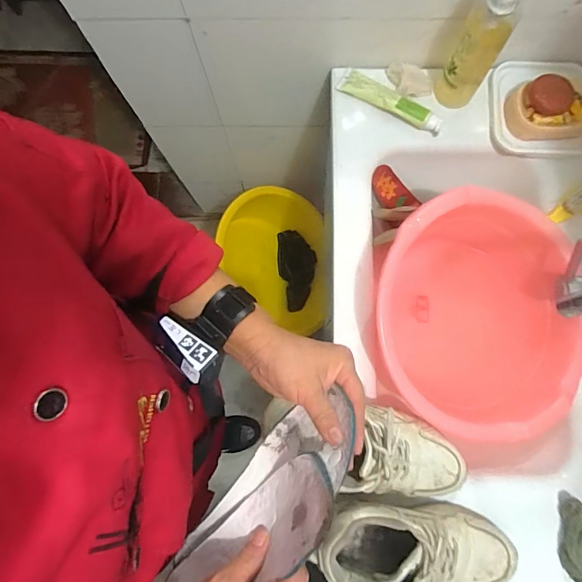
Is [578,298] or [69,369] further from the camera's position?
[578,298]

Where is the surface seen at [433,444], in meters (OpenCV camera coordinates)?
(0.192, 0.204, 0.569)

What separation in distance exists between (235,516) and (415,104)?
0.639 metres

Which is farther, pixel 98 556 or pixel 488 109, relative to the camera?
pixel 488 109

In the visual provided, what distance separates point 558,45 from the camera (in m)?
0.653

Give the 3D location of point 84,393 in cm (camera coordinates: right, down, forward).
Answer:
(-11.5, 5.7, 23.8)

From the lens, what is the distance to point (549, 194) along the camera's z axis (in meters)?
0.699

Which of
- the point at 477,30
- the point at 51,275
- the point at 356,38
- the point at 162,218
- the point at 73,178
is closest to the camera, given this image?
the point at 51,275

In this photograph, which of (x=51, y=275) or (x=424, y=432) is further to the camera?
(x=424, y=432)

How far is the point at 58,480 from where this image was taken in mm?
220

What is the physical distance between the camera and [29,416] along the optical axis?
0.215 meters

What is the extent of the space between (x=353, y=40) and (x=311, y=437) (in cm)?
61.9

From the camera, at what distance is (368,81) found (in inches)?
27.19

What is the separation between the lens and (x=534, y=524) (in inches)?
23.16

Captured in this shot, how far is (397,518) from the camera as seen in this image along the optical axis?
0.490 meters

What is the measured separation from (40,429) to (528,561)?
64.9 centimetres

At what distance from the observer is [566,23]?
612 mm

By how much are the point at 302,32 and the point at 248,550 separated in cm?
70.4

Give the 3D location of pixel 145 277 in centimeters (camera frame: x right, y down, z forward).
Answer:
(-13.0, -1.3, 37.2)

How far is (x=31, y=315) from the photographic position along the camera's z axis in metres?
0.215

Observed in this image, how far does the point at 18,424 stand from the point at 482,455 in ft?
2.056

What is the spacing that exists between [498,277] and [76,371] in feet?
2.117

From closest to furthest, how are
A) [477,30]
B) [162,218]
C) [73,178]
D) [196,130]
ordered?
[73,178] → [162,218] → [477,30] → [196,130]
